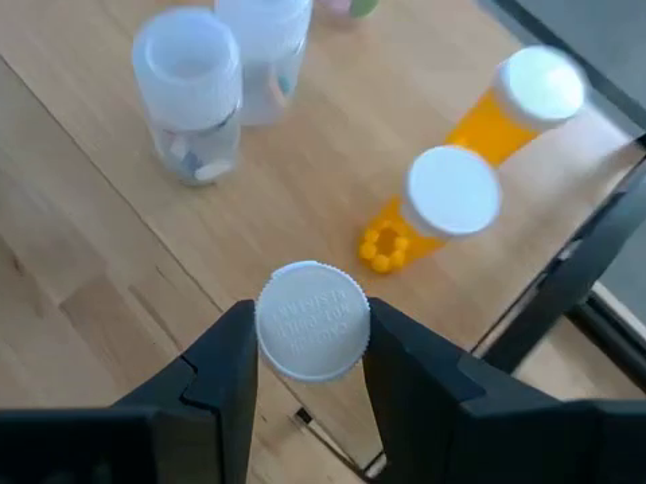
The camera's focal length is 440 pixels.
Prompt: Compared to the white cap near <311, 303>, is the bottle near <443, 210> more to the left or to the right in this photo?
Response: Right

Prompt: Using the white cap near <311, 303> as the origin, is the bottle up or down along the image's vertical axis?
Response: Up

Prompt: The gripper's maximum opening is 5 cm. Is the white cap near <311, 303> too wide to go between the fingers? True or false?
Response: False

